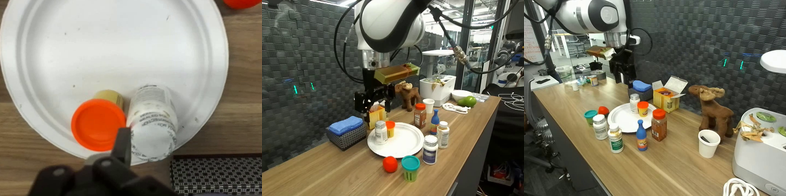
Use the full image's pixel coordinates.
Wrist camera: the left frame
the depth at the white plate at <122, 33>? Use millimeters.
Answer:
266 mm
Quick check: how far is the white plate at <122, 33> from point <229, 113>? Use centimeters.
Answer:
14.5 cm
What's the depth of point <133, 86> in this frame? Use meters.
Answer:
0.284 m
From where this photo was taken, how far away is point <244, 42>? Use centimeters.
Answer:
25.9 cm
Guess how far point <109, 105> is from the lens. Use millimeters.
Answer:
237 mm
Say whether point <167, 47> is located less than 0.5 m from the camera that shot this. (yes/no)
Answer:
yes
